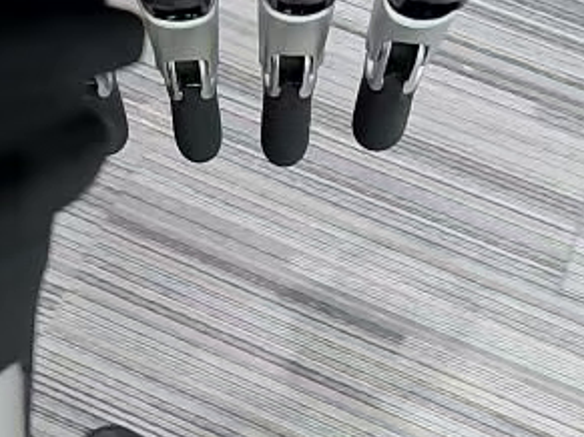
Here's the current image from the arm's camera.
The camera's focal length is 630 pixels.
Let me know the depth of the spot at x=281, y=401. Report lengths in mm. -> Roughly 557 mm.
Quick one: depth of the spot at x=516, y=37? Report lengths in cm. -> It's roughly 74 cm from the lens.
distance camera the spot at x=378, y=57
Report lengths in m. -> I'd say 0.17 m.
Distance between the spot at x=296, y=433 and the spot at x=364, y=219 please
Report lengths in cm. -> They're about 22 cm apart.
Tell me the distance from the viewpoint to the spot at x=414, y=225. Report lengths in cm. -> The spot at x=414, y=225 sits about 64 cm away.
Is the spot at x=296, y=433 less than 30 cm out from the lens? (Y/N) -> N.
